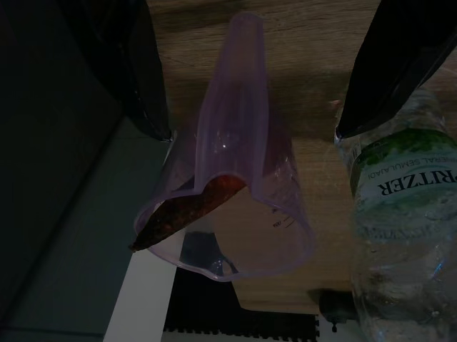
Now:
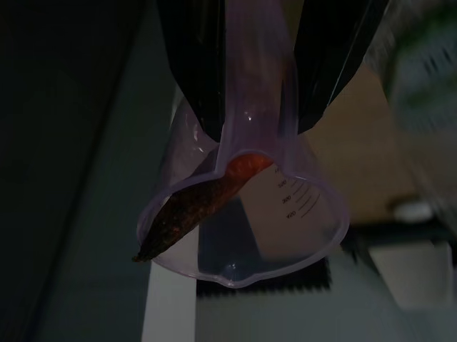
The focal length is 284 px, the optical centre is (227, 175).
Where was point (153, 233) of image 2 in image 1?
on the gripper
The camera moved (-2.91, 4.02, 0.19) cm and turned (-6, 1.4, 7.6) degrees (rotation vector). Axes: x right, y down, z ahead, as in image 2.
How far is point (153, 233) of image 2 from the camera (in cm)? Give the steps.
Same point in image 1: it moves with the camera, so can't triangulate
Depth by eye ~ 9.3 cm
